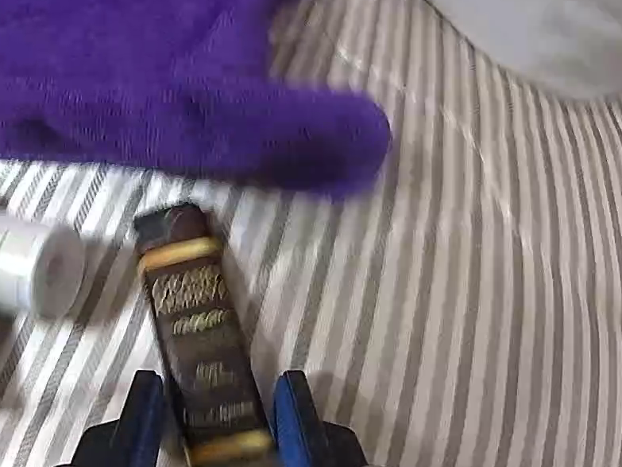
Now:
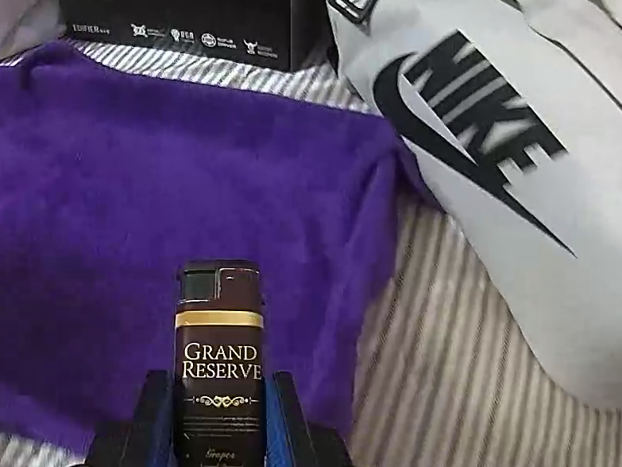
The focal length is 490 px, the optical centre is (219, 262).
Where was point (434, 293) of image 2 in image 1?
[354, 0]
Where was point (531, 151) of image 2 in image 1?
out of view
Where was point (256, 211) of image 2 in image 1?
out of view
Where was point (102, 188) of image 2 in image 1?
out of view
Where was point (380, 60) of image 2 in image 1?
out of view
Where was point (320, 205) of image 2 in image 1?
out of view
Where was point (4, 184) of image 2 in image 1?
out of view
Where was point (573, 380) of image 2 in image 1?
[522, 56]
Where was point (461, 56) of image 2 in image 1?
out of view
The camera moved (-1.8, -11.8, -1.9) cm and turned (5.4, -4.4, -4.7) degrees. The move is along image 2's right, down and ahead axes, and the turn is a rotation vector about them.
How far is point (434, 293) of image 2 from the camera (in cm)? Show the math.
Same point in image 1: (354, 0)
Lens distortion: too large to triangulate
Depth by eye ≈ 23.4 cm
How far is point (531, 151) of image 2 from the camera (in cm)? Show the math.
Same point in image 1: out of view, so can't triangulate
Depth by eye ≈ 16.7 cm
